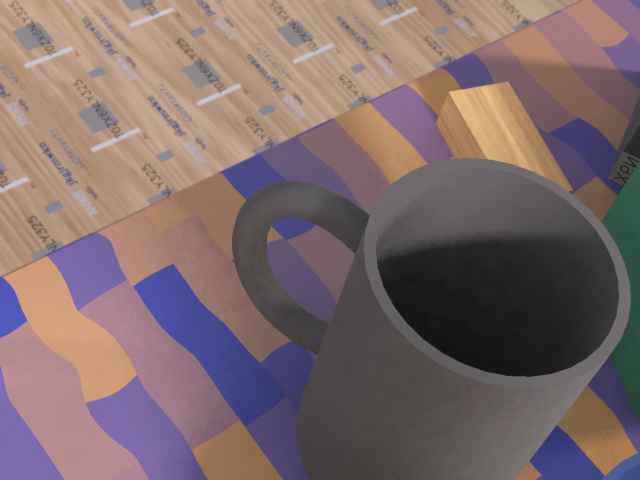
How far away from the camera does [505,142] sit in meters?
0.426

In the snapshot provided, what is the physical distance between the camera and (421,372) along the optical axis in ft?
0.924

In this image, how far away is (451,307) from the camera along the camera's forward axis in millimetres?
365

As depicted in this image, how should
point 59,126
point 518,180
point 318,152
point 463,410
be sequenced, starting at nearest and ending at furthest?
1. point 463,410
2. point 518,180
3. point 318,152
4. point 59,126

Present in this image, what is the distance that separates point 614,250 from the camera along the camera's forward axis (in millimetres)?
305

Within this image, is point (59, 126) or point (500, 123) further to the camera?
point (59, 126)

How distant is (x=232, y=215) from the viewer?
407 mm

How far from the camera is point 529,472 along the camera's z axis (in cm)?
37.1

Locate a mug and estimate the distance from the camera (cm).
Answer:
(465, 293), 35.8 cm

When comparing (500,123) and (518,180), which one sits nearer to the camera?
(518,180)

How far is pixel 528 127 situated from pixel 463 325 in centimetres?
9.7

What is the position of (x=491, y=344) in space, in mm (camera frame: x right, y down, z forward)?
(52, 32, 367)

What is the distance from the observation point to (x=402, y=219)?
0.320m

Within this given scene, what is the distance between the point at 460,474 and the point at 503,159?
14.3 centimetres

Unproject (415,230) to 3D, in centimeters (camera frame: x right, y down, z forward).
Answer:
(2.6, -0.3, 33.0)

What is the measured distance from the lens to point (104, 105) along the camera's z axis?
5.214ft
